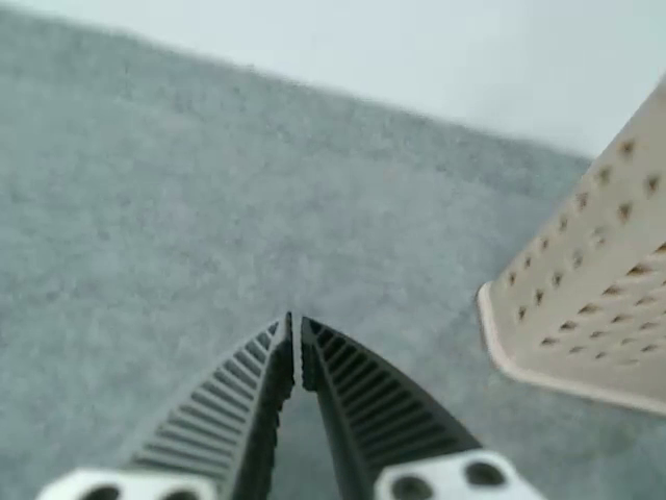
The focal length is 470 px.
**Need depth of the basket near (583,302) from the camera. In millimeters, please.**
227 millimetres

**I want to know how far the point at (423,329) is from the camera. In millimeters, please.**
276 millimetres

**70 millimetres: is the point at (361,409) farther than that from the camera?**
Yep

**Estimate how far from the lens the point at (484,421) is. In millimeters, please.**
246 millimetres

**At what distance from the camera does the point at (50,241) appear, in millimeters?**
239 millimetres

